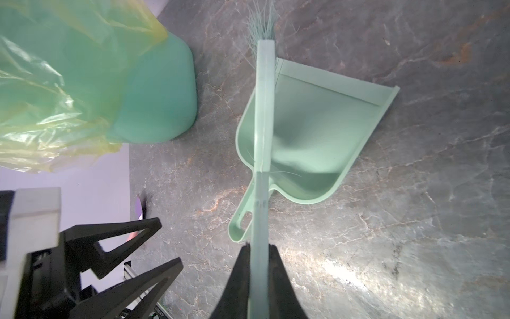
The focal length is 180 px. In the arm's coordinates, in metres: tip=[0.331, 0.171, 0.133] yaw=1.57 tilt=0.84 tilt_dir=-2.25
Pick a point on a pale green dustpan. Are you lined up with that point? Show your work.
Pale green dustpan: at (330, 108)
Spot straight below the gripper: (332, 207)
Gap right in the image ~ 0.001 m
Gap up in the image ~ 0.096 m
Image right, in the arm's axes = (cos(yaw), sin(yaw)) = (cos(1.57), sin(1.57)) = (0.001, 1.000)
Image up, in the arm's axes = (-sin(yaw), cos(yaw)) = (-1.000, 0.001)
Move = gap right * image right + gap up * image up = 0.001 * (0.001, 1.000) + 0.096 * (-1.000, 0.001) = (-0.096, 0.001) m
Target = tip + move = (0.331, 0.171) + (-0.096, 0.001) = (0.235, 0.172) m
Length of the move = sqrt((-0.096)**2 + 0.001**2) = 0.096 m
Lined up (within 0.02 m)? 0.096 >= 0.02, so no
